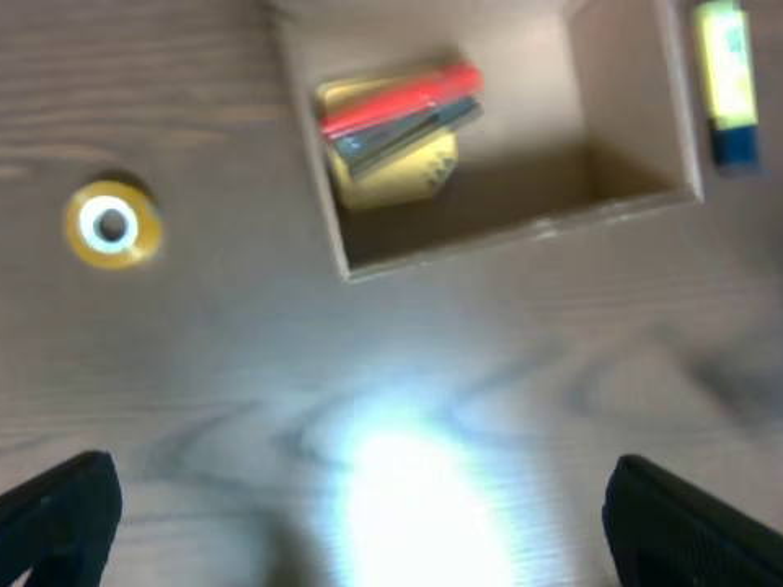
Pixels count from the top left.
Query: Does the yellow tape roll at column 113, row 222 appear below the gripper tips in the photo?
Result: no
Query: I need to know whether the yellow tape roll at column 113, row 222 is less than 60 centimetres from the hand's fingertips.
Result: yes
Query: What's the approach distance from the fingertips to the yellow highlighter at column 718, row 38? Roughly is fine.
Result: 32 centimetres
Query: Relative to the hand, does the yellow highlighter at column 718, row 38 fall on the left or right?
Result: right
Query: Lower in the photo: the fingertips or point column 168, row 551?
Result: point column 168, row 551
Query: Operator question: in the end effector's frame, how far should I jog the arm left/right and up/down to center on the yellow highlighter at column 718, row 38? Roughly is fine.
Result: right 24 centimetres and up 7 centimetres
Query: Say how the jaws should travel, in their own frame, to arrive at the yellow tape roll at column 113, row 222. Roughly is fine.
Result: left 16 centimetres, down 4 centimetres and forward 27 centimetres
